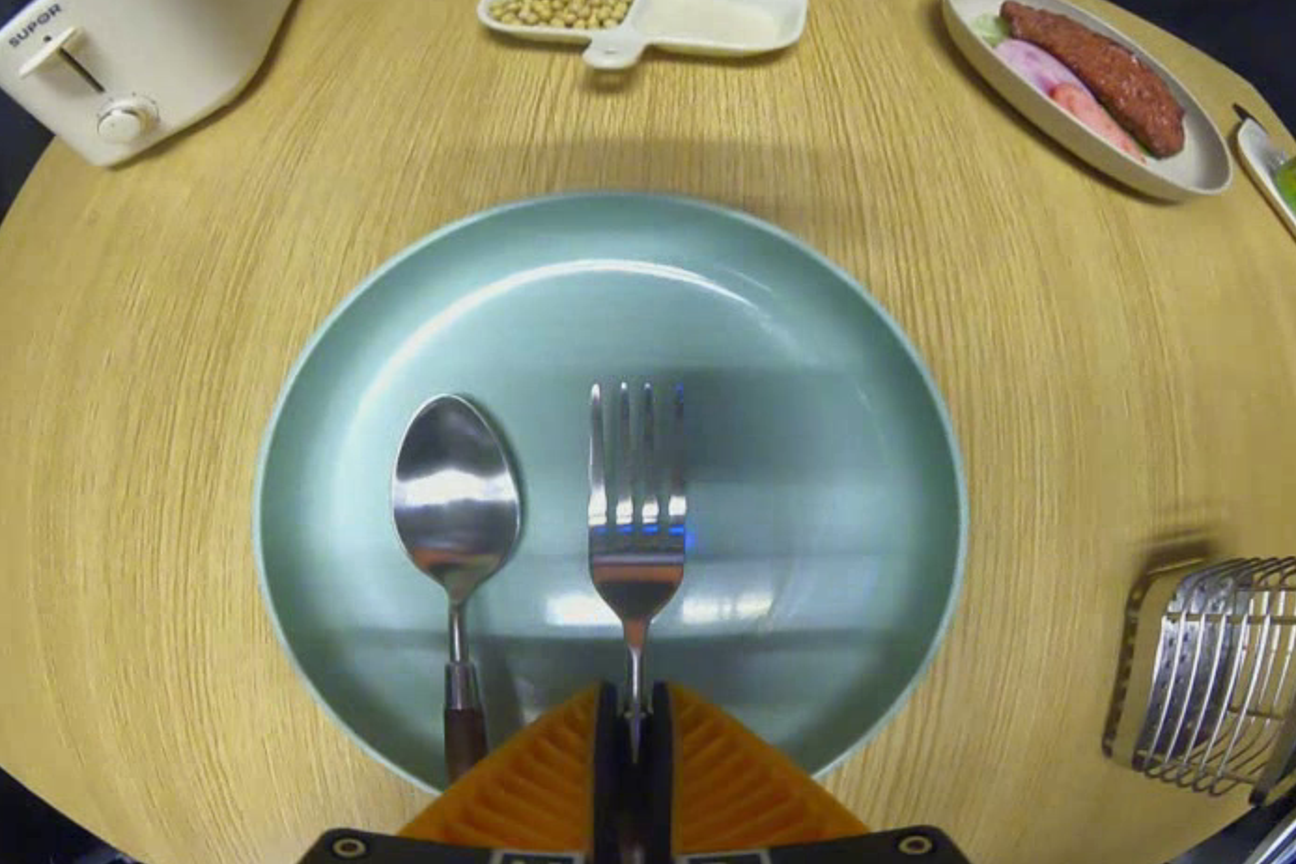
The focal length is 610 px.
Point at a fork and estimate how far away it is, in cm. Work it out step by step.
Position in the image: (635, 515)
Edge pixels: (589, 566), (682, 566)
Span in pixels = 682 - 589 = 93 px
Actual span ≈ 2.6 cm
Distance = focal length * actual span / span in pixels = 610 * 2.6 / 93 = 17.1 cm
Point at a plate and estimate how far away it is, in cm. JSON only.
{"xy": [570, 292], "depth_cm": 19.4}
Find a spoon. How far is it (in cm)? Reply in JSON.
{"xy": [452, 482], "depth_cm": 17.9}
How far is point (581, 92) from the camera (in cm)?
22.6
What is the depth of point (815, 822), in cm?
8.0
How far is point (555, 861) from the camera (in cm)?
6.6
